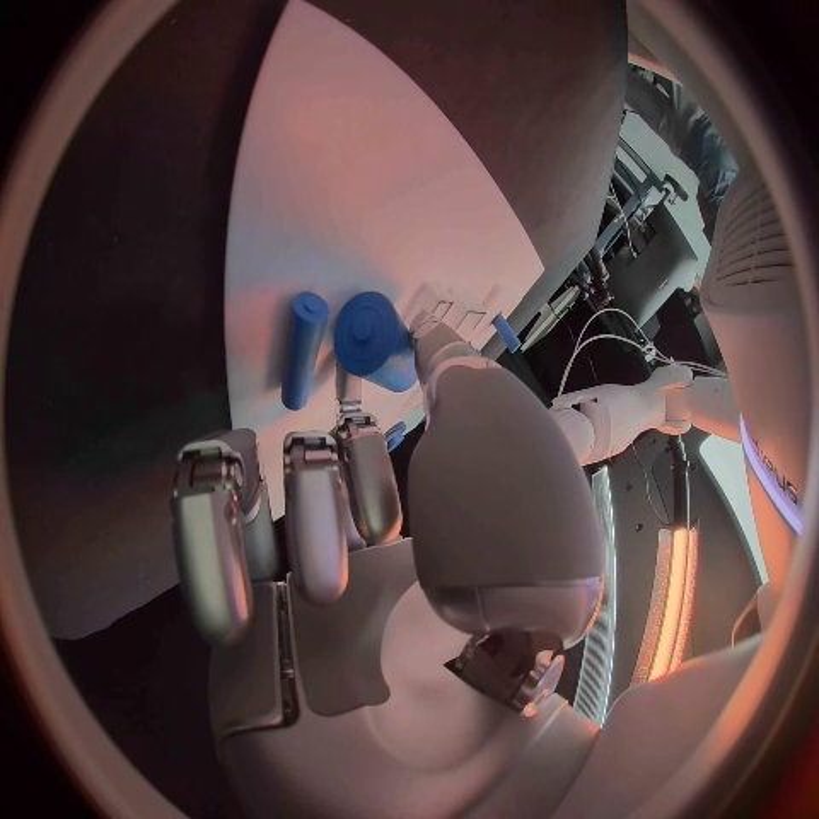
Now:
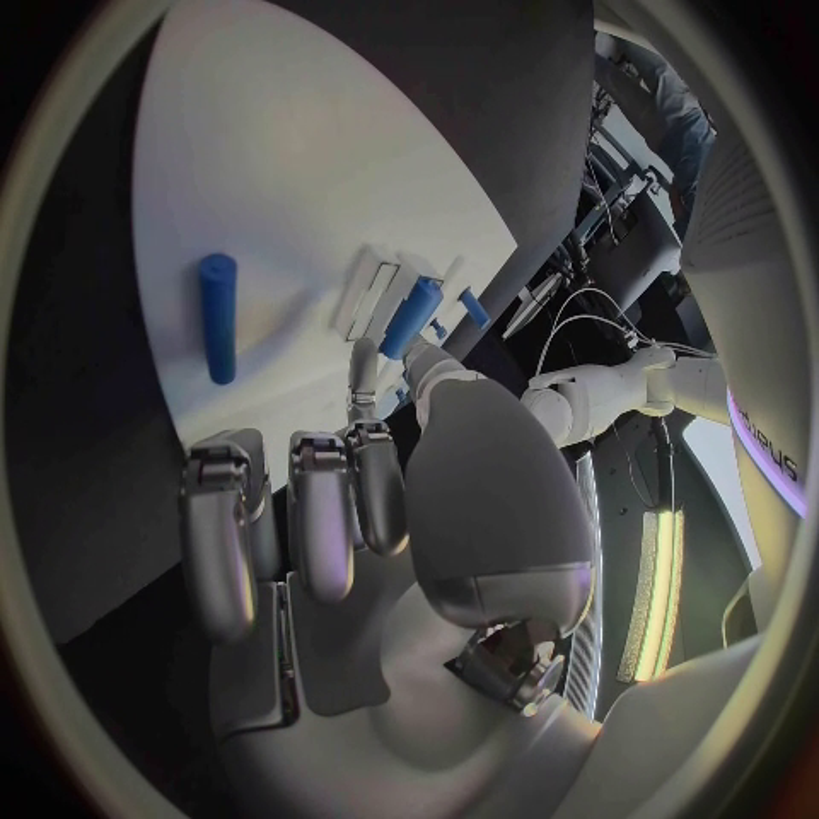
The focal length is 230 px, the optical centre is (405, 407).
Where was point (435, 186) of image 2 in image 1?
[485, 228]
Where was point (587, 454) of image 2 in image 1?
[604, 468]
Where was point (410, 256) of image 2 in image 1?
[459, 291]
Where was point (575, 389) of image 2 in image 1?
[597, 410]
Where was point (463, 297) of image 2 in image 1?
[495, 321]
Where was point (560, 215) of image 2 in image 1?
[583, 236]
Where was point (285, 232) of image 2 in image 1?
[363, 273]
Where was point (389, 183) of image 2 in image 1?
[450, 228]
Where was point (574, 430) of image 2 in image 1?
[595, 450]
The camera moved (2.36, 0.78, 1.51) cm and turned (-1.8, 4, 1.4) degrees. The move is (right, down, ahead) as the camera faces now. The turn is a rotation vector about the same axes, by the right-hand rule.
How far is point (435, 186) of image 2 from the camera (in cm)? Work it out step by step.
In image 1: (485, 228)
Lens distortion: too large to triangulate
Estimated depth ≈ 11.8 cm
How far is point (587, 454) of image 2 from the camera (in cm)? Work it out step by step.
In image 1: (604, 468)
Lens distortion: too large to triangulate
Estimated depth ≈ 251.2 cm
